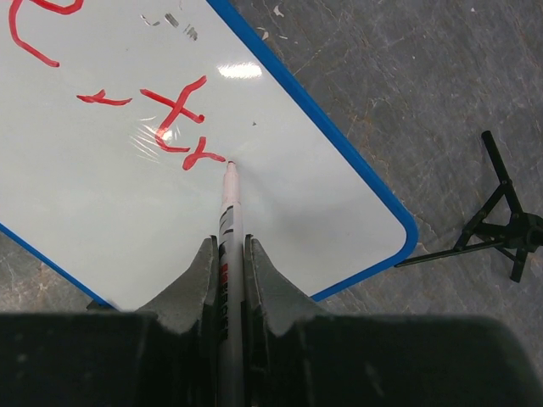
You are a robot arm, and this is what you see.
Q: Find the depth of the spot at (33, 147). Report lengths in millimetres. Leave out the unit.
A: 196
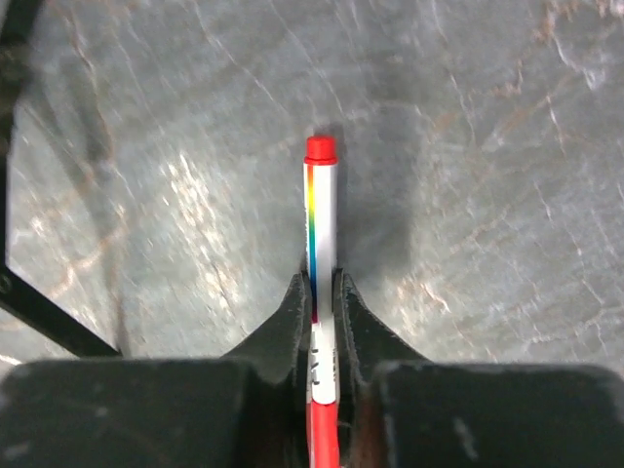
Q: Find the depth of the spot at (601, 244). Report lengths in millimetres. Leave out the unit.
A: 139
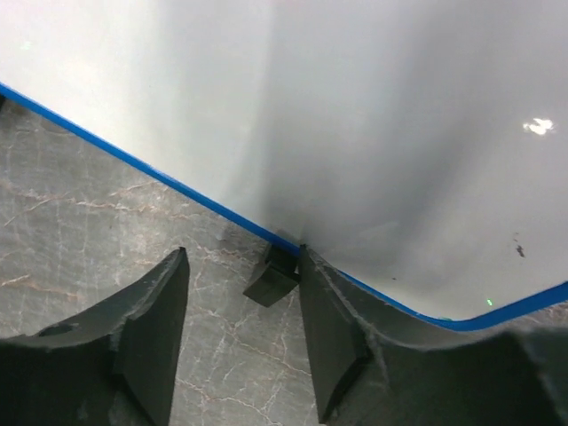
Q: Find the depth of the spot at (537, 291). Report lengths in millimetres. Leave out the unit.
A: 160
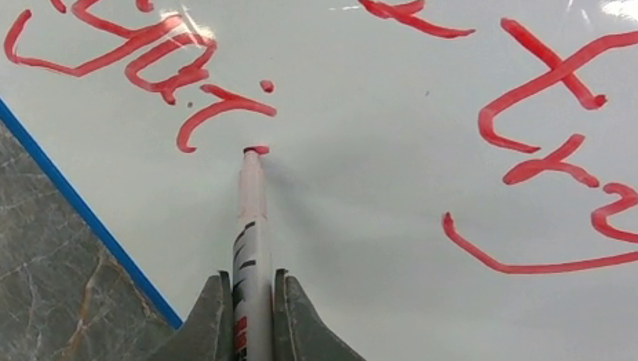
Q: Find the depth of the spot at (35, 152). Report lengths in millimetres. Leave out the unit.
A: 205
